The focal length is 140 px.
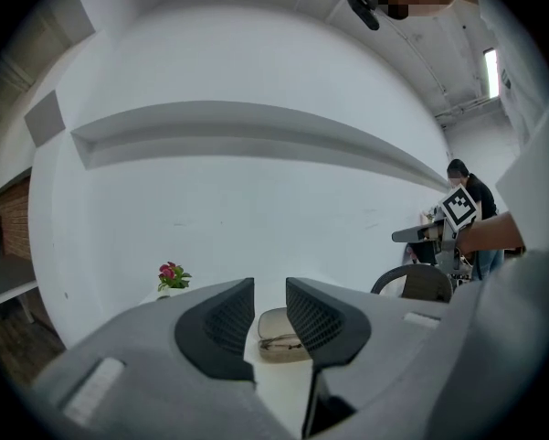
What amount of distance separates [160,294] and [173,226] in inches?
10.70

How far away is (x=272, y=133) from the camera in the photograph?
0.609 m

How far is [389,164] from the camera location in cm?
89.6

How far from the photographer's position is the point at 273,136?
61.2 centimetres

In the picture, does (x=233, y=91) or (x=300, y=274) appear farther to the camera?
(x=300, y=274)

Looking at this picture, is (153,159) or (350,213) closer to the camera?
(153,159)

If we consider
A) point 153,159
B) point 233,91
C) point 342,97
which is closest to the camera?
point 233,91

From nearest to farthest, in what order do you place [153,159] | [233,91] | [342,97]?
[233,91] < [153,159] < [342,97]

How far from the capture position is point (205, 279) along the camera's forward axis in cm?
54.0

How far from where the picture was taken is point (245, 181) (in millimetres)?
581

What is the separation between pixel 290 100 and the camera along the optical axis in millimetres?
450

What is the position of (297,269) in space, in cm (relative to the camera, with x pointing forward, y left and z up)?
(66.2, -11.3, -24.6)

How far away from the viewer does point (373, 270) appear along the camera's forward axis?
2.791 ft

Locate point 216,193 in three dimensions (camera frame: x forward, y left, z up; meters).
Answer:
(0.547, 0.247, 0.111)

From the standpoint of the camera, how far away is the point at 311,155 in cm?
67.3

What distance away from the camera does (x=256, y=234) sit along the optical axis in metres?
0.600

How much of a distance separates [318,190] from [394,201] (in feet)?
2.538

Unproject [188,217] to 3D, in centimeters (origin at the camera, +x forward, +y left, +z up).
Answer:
(51.7, 35.7, 0.8)

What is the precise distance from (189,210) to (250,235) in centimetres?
28.1

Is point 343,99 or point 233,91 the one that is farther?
point 343,99

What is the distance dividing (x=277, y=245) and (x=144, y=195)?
63.7 centimetres

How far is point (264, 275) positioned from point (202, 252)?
294mm

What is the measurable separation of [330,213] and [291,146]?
404 mm
